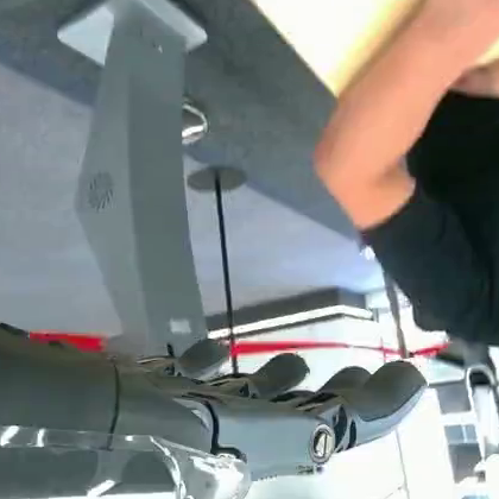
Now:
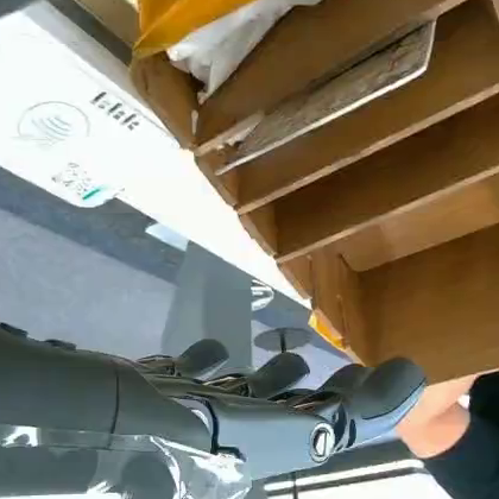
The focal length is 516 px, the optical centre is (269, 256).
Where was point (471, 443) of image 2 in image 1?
[413, 212]
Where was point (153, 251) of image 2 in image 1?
[68, 65]
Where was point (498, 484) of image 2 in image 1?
[437, 253]
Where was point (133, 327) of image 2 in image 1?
[55, 162]
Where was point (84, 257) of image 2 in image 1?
out of view
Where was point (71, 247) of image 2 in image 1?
out of view
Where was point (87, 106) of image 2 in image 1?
out of view
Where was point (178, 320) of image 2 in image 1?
[101, 133]
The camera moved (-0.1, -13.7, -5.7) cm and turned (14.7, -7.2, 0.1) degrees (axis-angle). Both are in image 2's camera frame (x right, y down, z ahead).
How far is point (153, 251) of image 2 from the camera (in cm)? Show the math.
In image 1: (68, 65)
Lens distortion: small
Without the rotation = (68, 65) rotated by (-14.7, 7.2, -0.1) degrees = (149, 210)
Disparity in y = 210 - 251 = -41 px
Pixels from centre = 210 - 256 = -46 px
Depth = (focal length · move down - pixels from centre · move ahead) / disparity = (516 · (-13.7) - (-46) · (-5.7)) / (-41) = (-7069.2 - 262.2) / (-41) = -7331.4 / (-41) = 178.8 cm
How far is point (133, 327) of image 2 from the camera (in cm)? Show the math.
In image 1: (55, 162)
Lens distortion: small
Without the rotation = (55, 162) rotated by (-14.7, 7.2, -0.1) degrees = (130, 297)
Disparity in y = 297 - 327 = -30 px
Pixels from centre = 297 - 256 = 41 px
Depth = (focal length · move down - pixels from centre · move ahead) / disparity = (516 · (-13.7) - 41 · (-5.7)) / (-30) = (-7069.2 - (-233.7)) / (-30) = -6835.5 / (-30) = 227.8 cm
